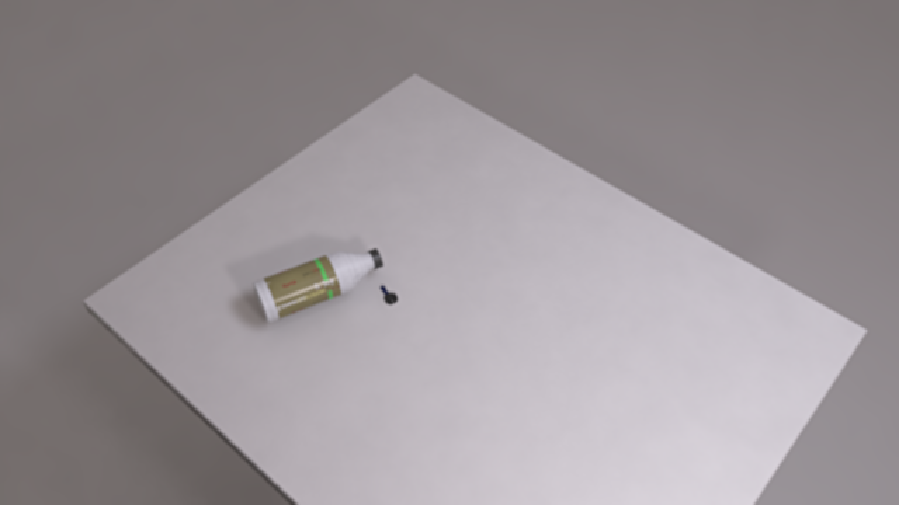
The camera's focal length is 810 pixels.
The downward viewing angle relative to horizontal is 50°.
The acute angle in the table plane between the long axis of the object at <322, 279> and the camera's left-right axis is 27°.
